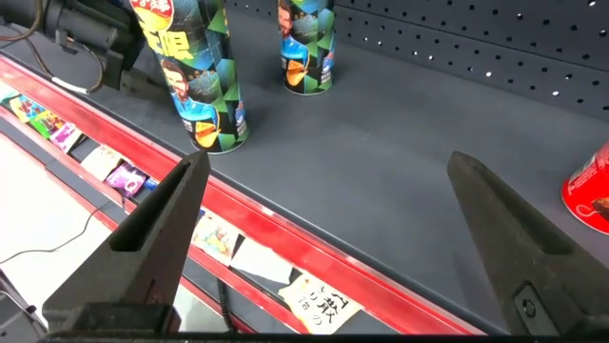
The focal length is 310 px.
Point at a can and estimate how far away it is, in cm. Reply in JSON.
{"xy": [185, 27], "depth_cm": 22.7}
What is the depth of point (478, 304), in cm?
23.1
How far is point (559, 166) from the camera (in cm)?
31.4
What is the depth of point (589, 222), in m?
0.266
